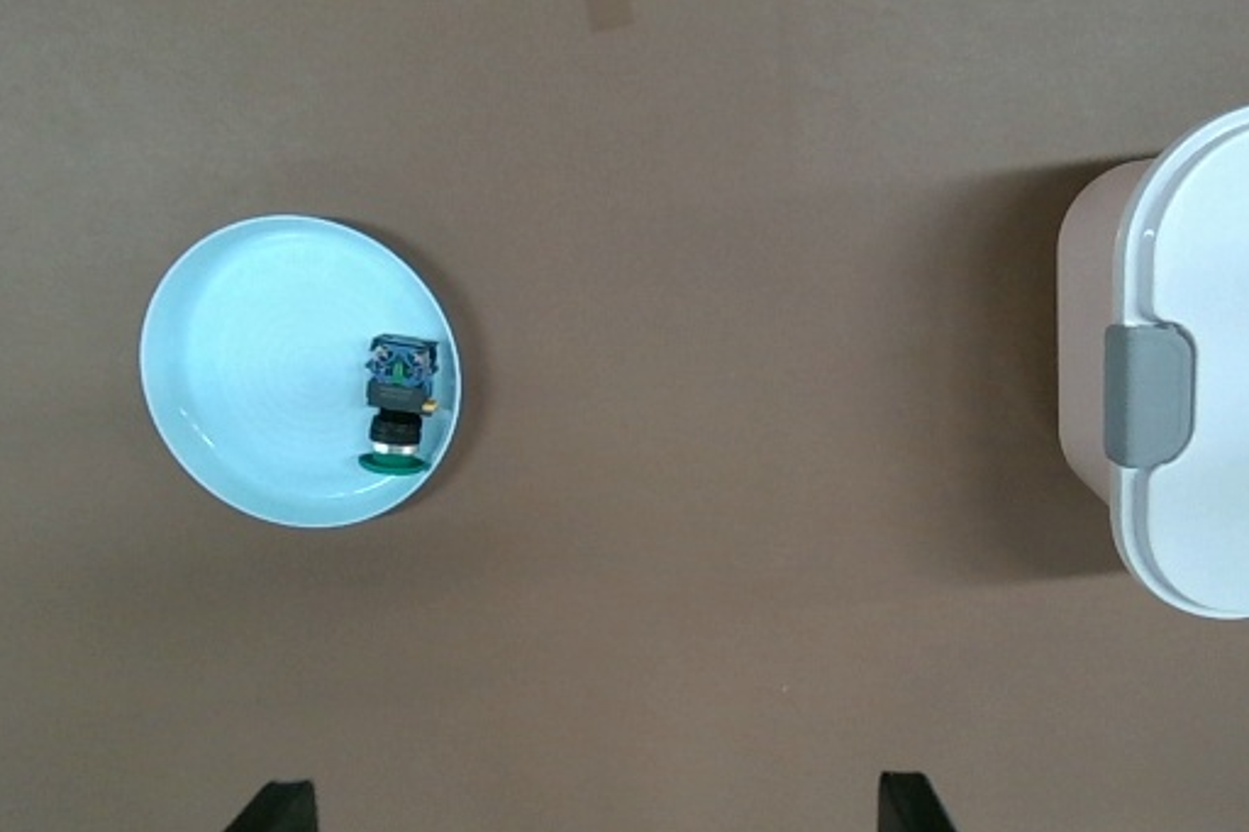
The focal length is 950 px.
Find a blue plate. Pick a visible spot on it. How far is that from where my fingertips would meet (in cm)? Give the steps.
Where the fingertips would meet: at (604, 792), depth ~ 16.4 cm
Blue plate: at (262, 320), depth ~ 55.5 cm
Ahead = object depth - fingertip depth = 55.5 - 16.4 = 39.1 cm
Right of the fingertips ~ -22.6 cm
Down from the fingertips ~ -13.0 cm
Straight-line distance = sqrt(ahead**2 + right**2 + down**2) = sqrt(39.1**2 + (-22.6)**2 + (-13.0)**2) = 47.0 cm
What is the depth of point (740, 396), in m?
0.573
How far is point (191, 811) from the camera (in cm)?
64.2
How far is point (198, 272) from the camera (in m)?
0.541
